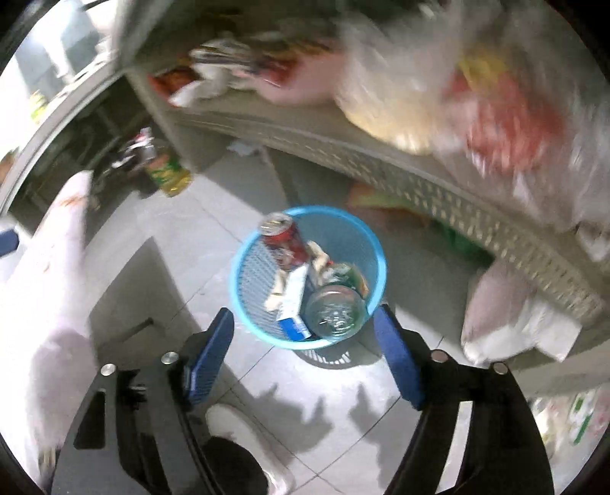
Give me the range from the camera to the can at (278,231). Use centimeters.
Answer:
The camera is 38.0 centimeters from the can at (278,231).
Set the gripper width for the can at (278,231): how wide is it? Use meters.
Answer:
About 0.060 meters, judging by the image.
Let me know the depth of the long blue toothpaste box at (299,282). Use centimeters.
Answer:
Estimated at 37.9 centimeters.
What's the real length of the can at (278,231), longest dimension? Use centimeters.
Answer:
I make the can at (278,231) about 10.3 centimeters.
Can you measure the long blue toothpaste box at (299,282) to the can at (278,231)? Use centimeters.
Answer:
It comes to 9.1 centimeters.
